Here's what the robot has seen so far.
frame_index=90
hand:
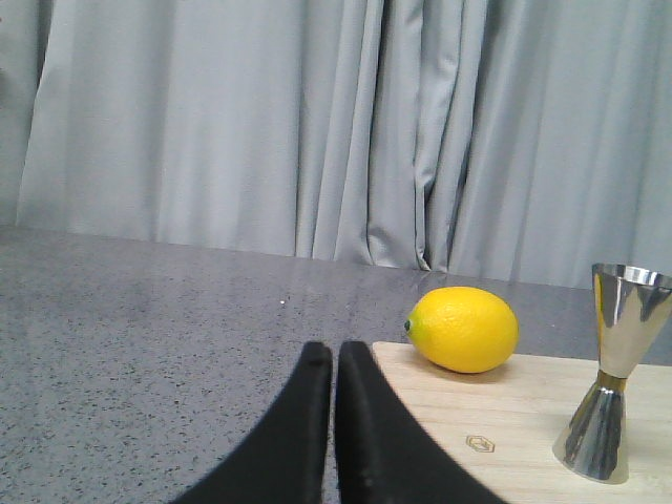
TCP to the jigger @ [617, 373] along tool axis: 148 millimetres.
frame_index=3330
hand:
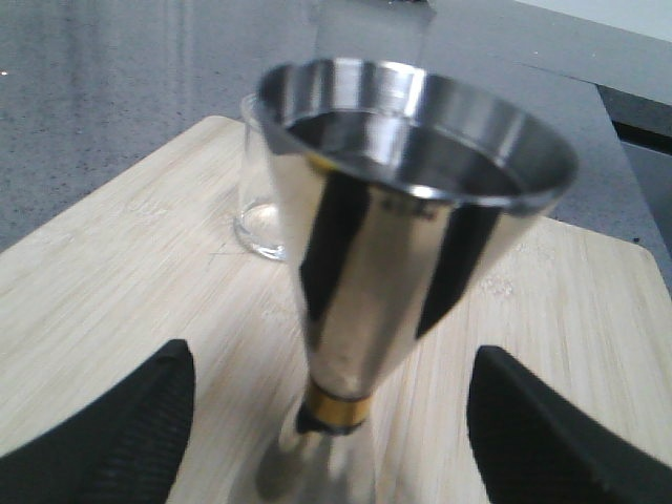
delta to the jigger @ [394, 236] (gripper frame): Right: 8 millimetres; up: 46 millimetres; back: 32 millimetres.
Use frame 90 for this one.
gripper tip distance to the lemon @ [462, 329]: 276 millimetres.
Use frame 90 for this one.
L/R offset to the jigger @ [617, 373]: Right: 160 millimetres.
